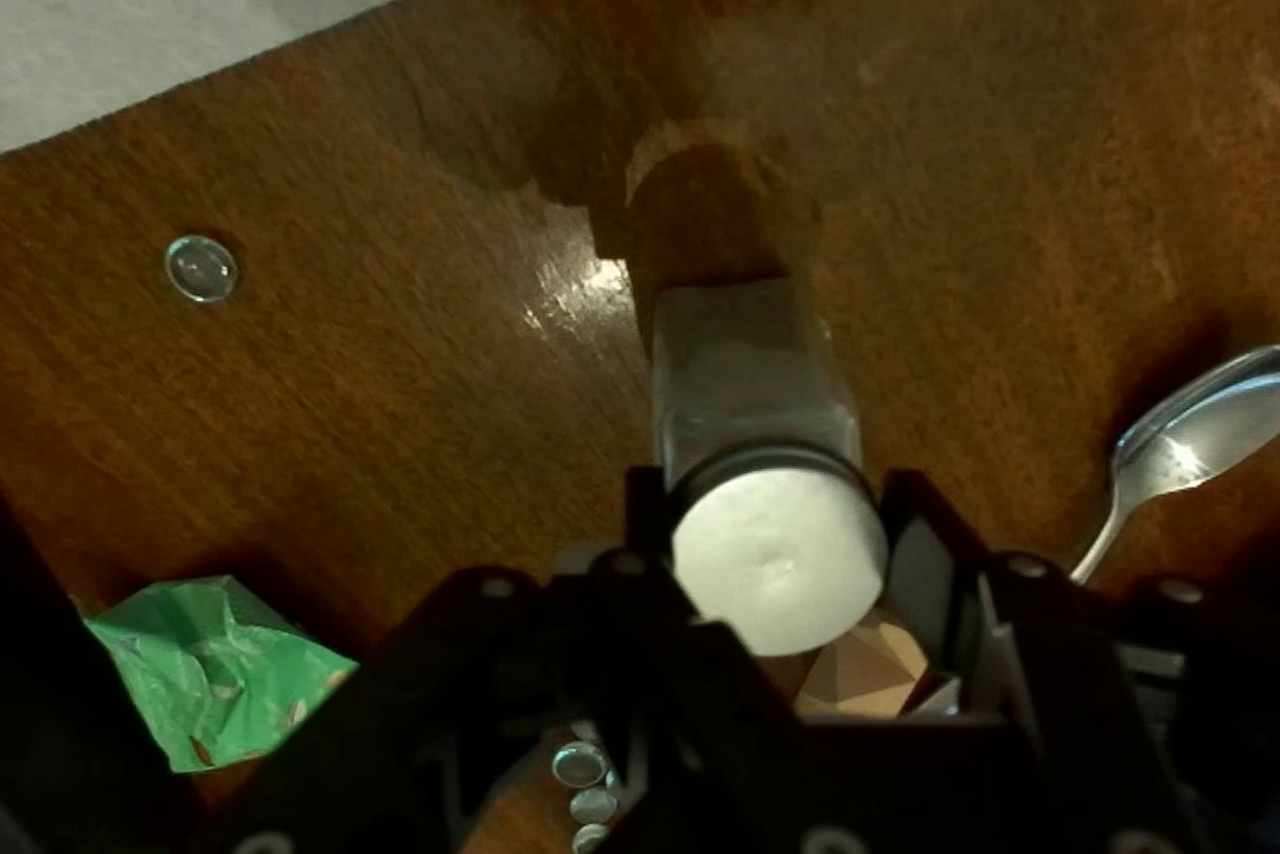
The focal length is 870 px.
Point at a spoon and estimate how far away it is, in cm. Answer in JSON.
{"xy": [1214, 422], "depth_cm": 25.5}
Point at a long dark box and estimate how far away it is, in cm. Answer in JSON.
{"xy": [2, 751], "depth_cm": 25.1}
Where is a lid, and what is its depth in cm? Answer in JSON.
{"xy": [781, 531], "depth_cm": 15.5}
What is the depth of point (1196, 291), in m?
0.26
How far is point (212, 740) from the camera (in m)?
0.28
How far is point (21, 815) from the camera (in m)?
0.25
